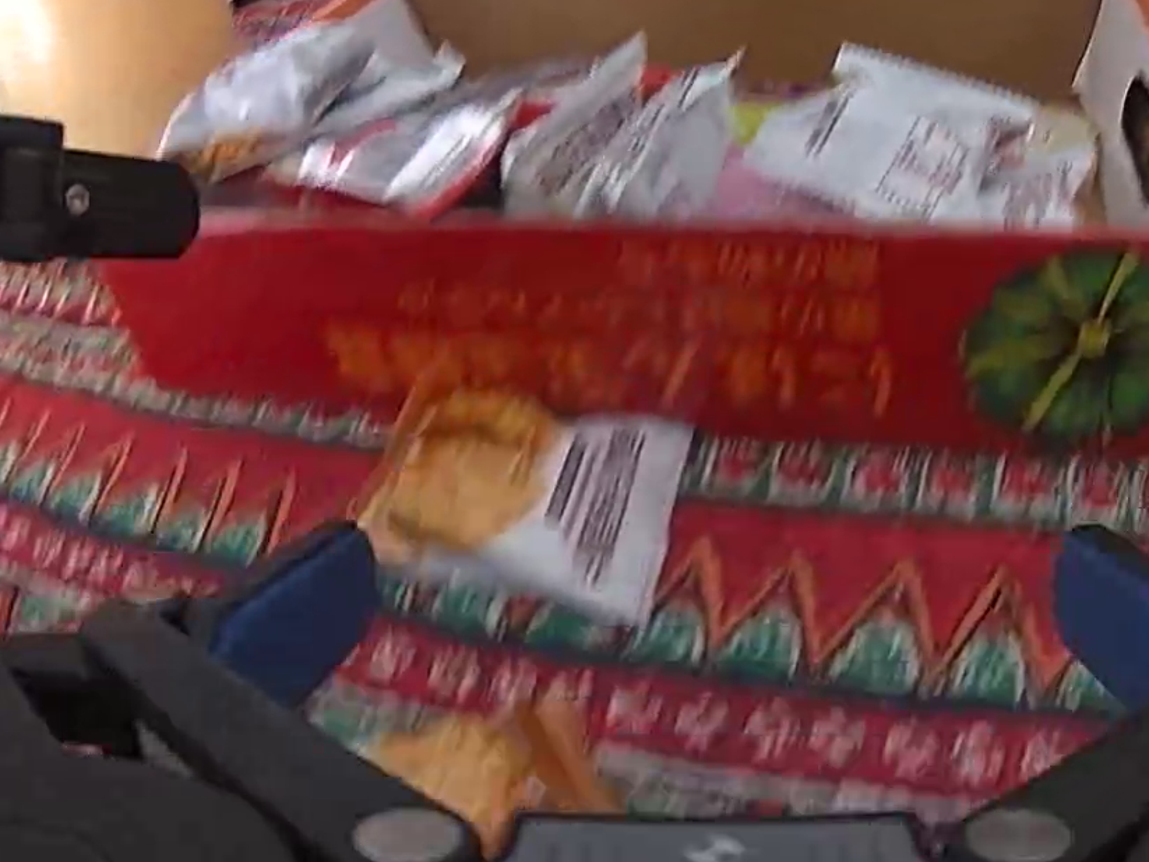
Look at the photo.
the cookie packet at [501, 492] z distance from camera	23.5 cm
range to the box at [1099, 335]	22.3 cm
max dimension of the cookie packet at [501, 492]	7.2 cm
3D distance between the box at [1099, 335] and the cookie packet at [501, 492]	14.1 cm
